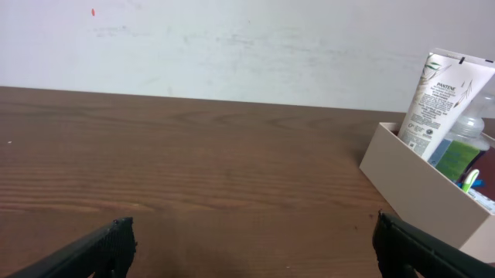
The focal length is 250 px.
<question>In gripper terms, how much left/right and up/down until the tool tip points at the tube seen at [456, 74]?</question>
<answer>right by 26.3 cm, up by 0.8 cm</answer>
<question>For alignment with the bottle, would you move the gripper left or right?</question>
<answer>right</answer>
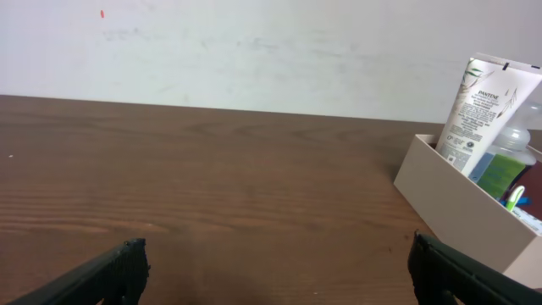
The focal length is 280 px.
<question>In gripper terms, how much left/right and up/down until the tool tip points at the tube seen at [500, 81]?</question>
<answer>right by 26.3 cm, up by 0.8 cm</answer>
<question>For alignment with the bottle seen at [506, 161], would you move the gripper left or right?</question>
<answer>right</answer>
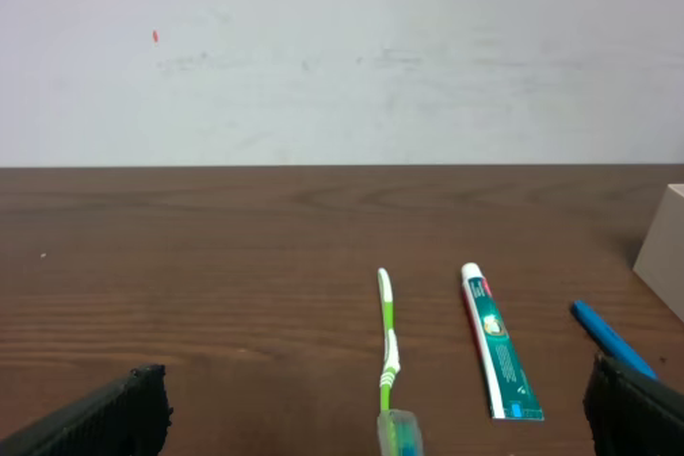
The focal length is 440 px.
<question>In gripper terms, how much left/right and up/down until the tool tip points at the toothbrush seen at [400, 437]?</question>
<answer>right by 1.9 cm, down by 14.7 cm</answer>
